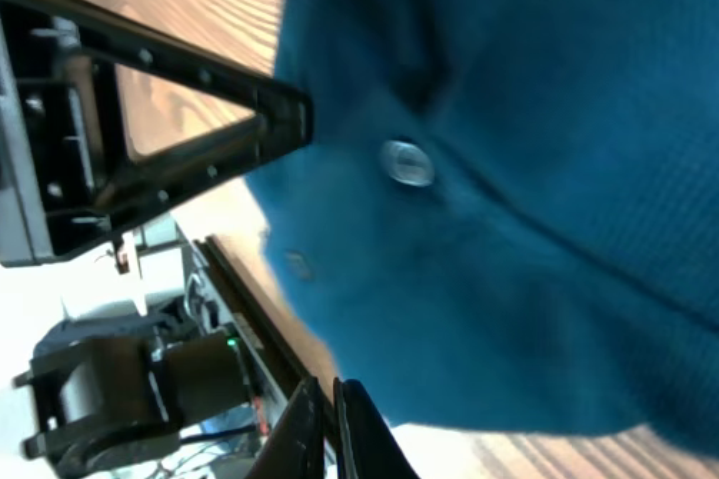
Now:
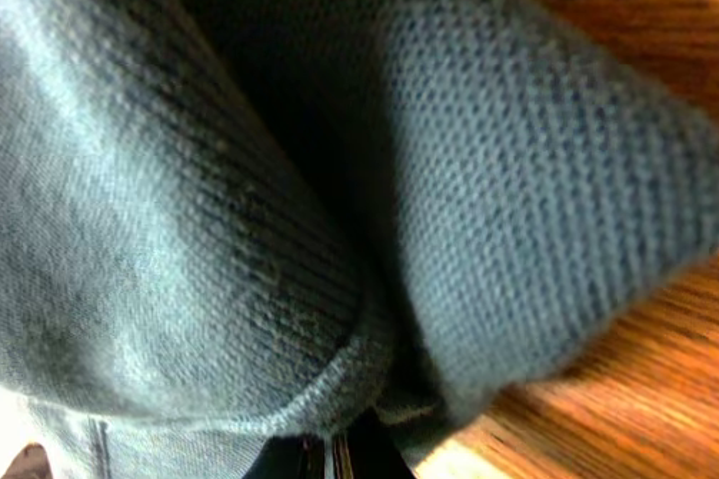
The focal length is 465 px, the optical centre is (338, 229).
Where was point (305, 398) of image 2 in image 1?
moved
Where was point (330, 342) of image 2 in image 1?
moved
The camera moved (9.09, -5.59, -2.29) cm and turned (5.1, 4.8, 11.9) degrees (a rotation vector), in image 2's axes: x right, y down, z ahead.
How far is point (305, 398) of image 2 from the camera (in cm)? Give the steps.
Match in image 1: it moved, so can't triangulate
Depth by eye ≈ 7.4 cm
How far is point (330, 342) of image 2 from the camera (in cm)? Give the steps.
Match in image 1: it moved, so can't triangulate
Depth by eye ≈ 7.5 cm
